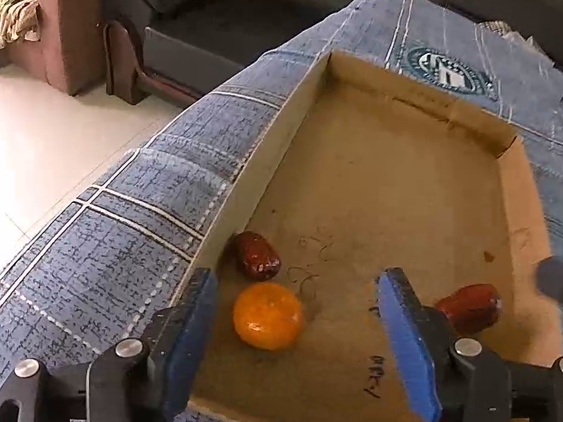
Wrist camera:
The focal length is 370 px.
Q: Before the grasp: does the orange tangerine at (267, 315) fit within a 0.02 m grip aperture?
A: no
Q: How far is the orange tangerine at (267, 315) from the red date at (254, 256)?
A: Approximately 0.038 m.
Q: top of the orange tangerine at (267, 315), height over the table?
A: It reaches 0.022 m.
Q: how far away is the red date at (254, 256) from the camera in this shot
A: Close to 0.187 m.
